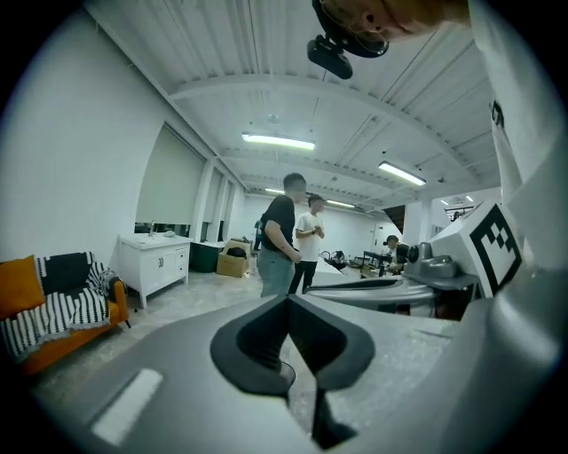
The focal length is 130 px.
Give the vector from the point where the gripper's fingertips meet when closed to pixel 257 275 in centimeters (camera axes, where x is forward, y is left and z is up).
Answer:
(296.1, 64.7, -101.9)

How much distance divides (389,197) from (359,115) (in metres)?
3.65

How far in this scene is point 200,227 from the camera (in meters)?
2.93

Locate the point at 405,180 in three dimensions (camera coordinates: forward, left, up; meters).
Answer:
(2.595, -3.018, 1.256)

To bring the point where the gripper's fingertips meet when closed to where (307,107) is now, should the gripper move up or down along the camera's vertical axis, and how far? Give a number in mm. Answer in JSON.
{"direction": "up", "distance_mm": 1738}

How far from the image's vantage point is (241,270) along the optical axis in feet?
8.94

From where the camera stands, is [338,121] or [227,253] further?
[227,253]

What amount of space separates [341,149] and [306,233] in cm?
187.6

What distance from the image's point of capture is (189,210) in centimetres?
262.4

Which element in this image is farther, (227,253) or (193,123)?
(227,253)

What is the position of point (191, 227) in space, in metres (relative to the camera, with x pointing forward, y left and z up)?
(2.787, 2.191, 0.068)

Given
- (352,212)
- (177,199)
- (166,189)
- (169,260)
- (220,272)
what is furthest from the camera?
(352,212)

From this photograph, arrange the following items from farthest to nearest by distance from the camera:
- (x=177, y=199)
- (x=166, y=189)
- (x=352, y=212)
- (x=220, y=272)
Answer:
(x=352, y=212) → (x=220, y=272) → (x=177, y=199) → (x=166, y=189)

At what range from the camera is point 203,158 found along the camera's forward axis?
2666 mm

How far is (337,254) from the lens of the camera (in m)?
4.18

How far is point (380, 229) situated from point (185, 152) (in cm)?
663.1

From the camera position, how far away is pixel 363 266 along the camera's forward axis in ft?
15.53

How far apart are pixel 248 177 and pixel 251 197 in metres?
0.82

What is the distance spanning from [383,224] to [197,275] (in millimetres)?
6440

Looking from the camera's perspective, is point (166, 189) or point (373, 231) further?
point (373, 231)

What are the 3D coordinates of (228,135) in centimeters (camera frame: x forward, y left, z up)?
(226.3, 113.2, 192.1)

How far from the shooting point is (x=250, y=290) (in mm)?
2289

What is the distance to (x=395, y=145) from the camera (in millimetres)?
1675

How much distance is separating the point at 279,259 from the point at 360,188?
4109mm

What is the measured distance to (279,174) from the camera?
4.08 metres

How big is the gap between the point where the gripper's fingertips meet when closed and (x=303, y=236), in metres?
1.65

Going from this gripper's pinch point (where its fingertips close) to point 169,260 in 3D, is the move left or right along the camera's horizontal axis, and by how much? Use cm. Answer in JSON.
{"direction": "left", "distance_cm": 160.4}
